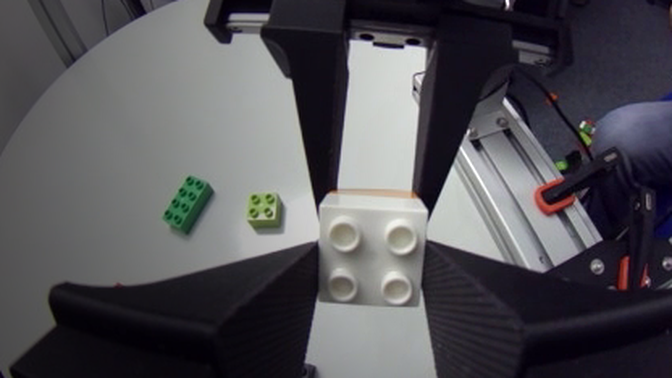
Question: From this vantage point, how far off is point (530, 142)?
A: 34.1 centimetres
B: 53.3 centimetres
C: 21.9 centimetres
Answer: A

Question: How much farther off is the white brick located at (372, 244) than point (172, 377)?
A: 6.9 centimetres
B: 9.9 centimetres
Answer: A

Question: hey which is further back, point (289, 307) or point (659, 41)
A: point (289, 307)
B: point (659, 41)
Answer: B

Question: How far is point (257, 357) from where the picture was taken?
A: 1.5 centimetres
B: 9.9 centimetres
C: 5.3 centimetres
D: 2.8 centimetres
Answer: C

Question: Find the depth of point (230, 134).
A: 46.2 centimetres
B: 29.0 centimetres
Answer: A

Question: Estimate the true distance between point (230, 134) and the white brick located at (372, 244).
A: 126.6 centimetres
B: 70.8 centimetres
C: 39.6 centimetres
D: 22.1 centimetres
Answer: C

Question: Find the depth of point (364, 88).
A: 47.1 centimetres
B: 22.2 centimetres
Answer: A

